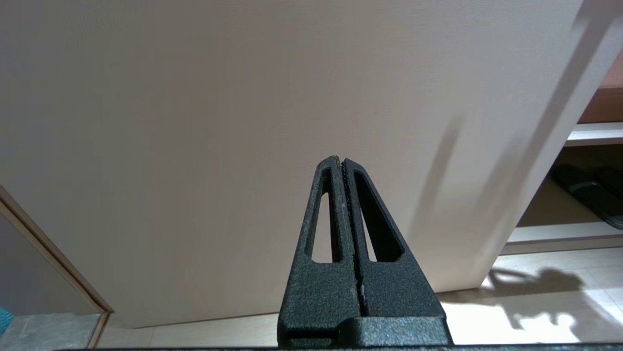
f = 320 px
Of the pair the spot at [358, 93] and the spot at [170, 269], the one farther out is the spot at [170, 269].
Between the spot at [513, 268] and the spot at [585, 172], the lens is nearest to the spot at [513, 268].
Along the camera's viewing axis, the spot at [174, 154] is 0.487 metres out.
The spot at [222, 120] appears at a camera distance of 0.459 metres.
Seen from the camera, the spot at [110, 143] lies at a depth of 0.464 metres.
